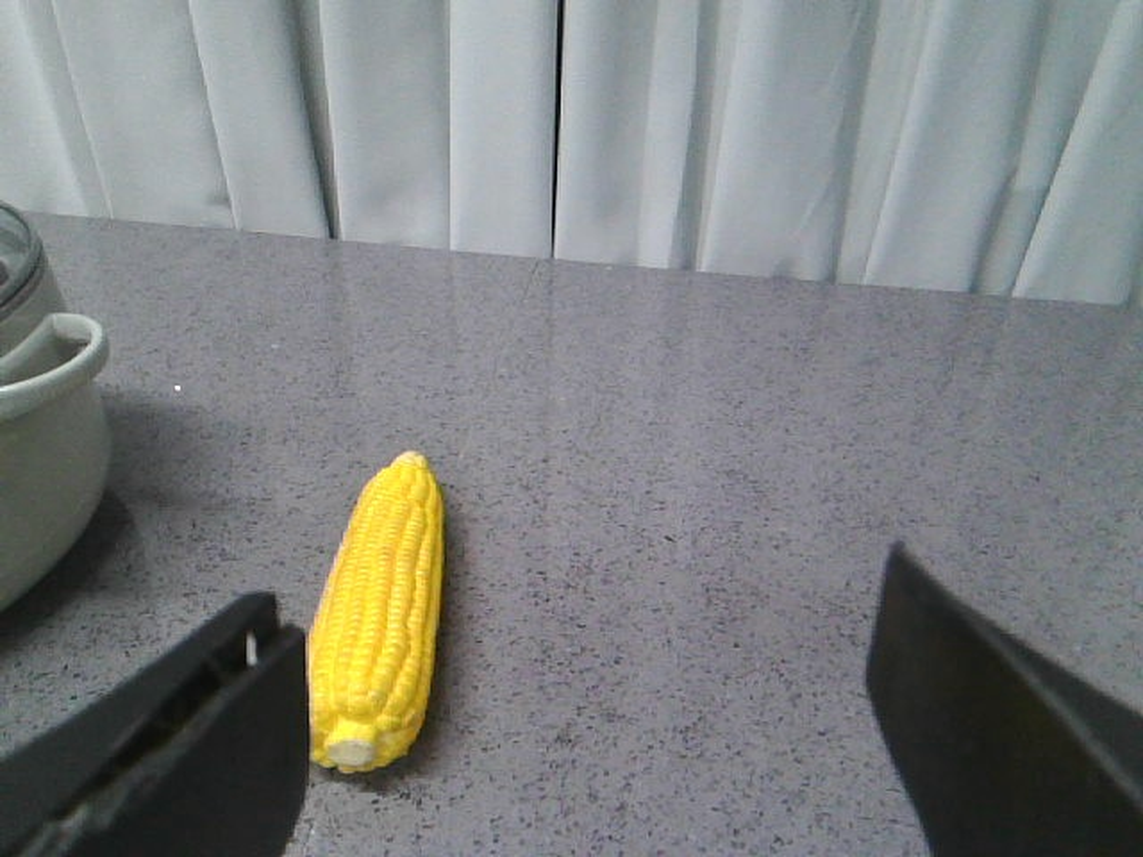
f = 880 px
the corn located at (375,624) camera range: 0.336 m
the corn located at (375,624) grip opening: 0.046 m
